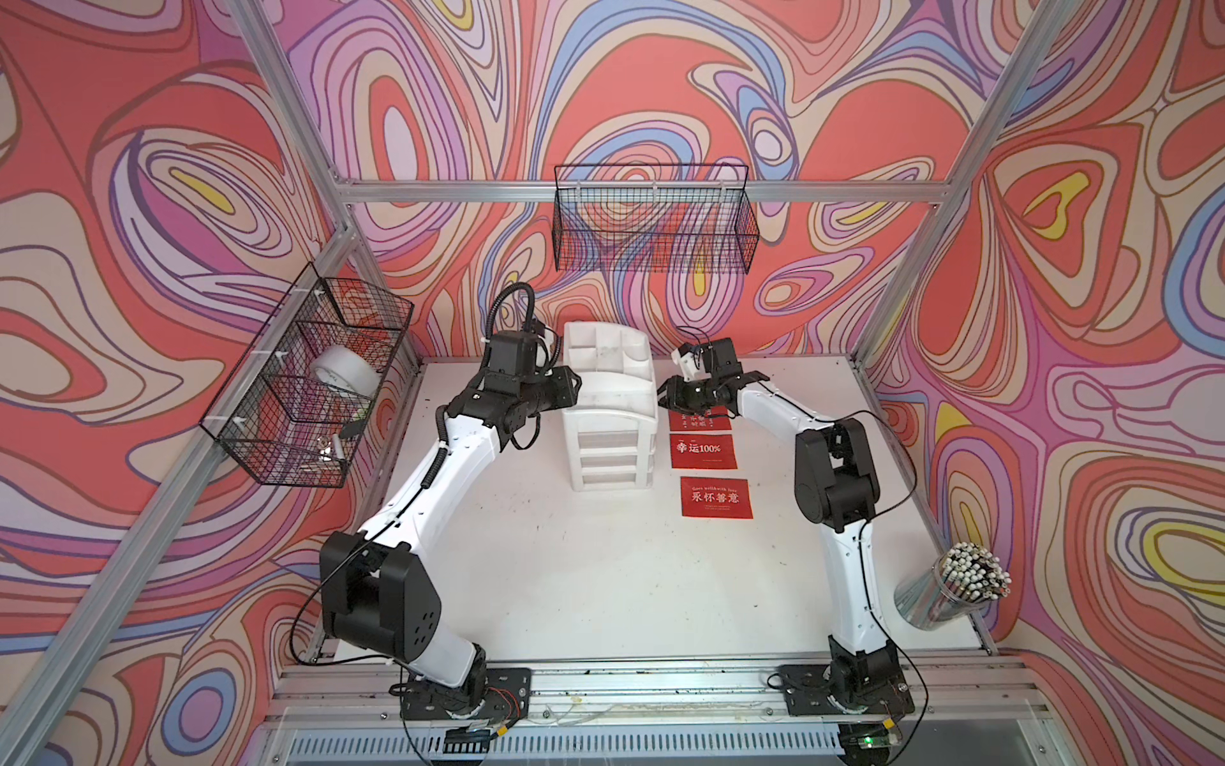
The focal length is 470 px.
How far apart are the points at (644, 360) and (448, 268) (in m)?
0.513
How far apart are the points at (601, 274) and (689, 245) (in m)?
0.209
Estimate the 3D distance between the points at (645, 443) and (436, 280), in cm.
63.3
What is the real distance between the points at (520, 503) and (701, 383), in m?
0.444
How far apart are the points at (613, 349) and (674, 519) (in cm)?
36.7
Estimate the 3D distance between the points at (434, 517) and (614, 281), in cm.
76.4
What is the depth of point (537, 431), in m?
0.733
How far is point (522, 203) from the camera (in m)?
0.956
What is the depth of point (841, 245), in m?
1.032
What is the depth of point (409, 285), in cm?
108.9
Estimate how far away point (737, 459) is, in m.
1.037
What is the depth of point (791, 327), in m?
1.201
